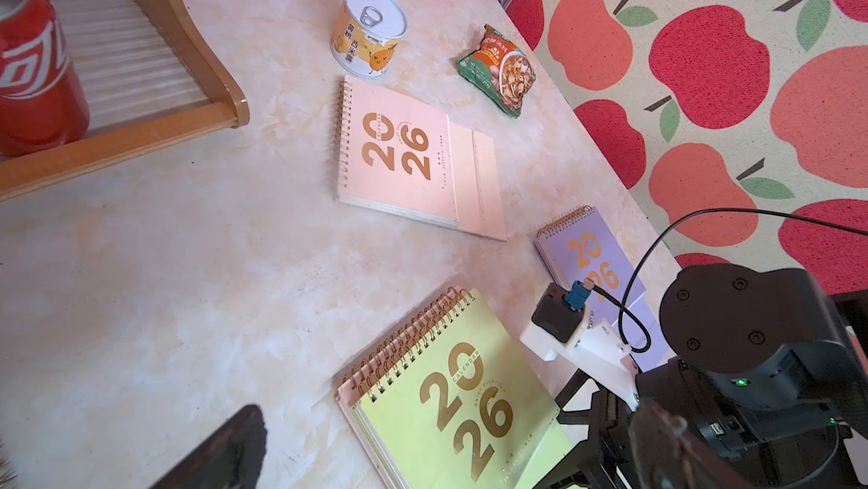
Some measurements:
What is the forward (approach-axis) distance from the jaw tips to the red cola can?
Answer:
About 139 millimeters
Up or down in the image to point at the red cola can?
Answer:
Up
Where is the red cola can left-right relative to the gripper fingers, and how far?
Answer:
223 millimeters left
